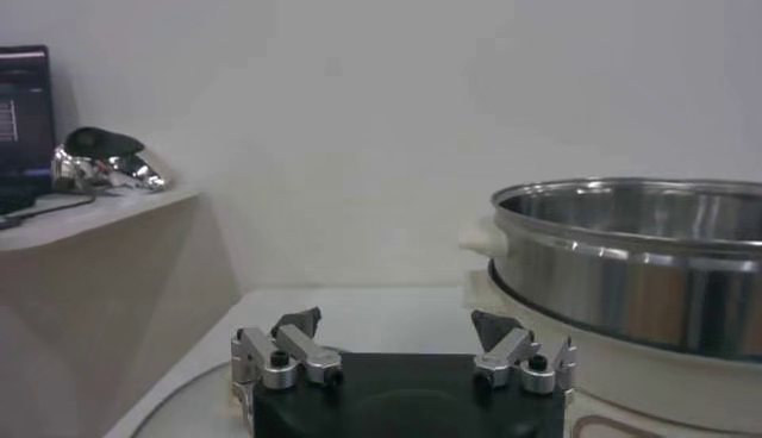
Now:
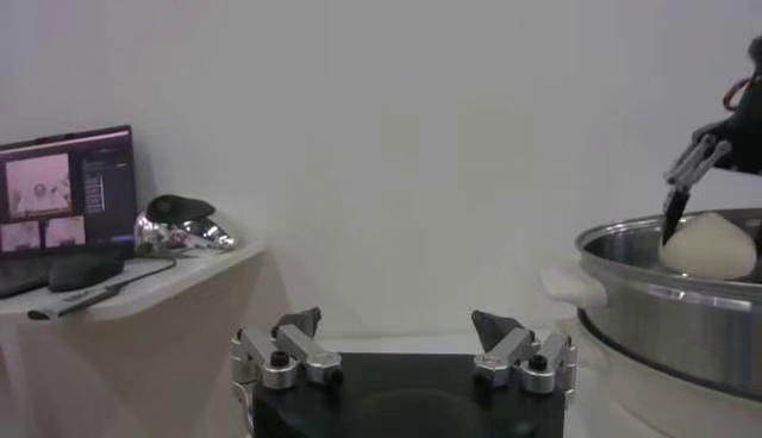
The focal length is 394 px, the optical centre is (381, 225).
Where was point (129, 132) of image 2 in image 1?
[45, 54]
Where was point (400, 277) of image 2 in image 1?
[339, 229]
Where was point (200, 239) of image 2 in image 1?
[128, 178]
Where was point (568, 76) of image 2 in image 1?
[517, 37]
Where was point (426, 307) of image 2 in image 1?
[363, 260]
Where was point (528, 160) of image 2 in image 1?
[471, 119]
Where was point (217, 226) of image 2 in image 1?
[147, 166]
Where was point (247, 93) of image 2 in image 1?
[183, 21]
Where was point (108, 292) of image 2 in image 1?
[9, 222]
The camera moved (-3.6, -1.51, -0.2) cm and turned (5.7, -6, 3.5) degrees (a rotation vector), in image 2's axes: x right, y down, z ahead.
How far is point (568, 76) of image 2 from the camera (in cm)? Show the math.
Same point in image 1: (517, 37)
Lens distortion: small
Without the rotation = (517, 37) rotated by (-5.7, 6, -3.5) degrees = (547, 68)
Shift in x = 547 - 568 = -21 px
Pixels from centre = 547 - 381 = 166 px
Depth = (focal length × move right - pixels from centre × move ahead) / shift = (394 × (-3.6) - 166 × (-0.2)) / (-21) = (-1418.4 - (-33.2)) / (-21) = -1385.2 / (-21) = 66.0 cm
